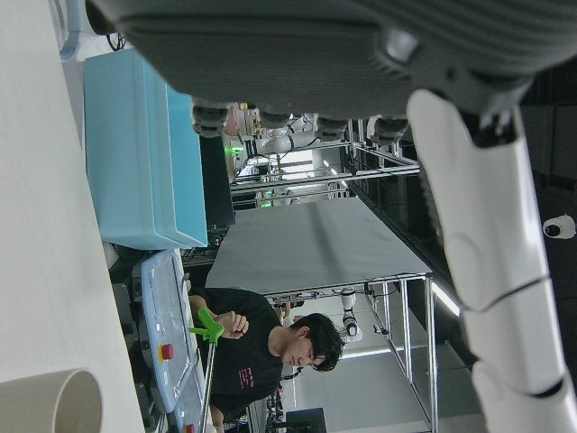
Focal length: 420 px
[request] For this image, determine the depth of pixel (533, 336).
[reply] 3.4 in.
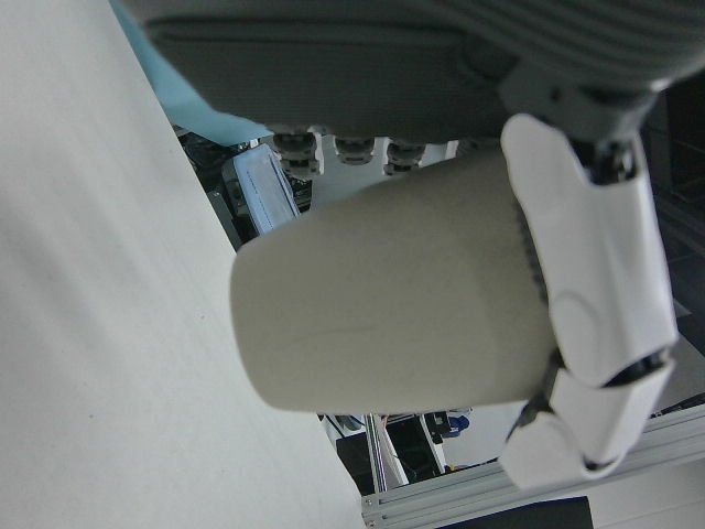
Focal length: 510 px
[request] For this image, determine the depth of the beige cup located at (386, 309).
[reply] 4.3 in.
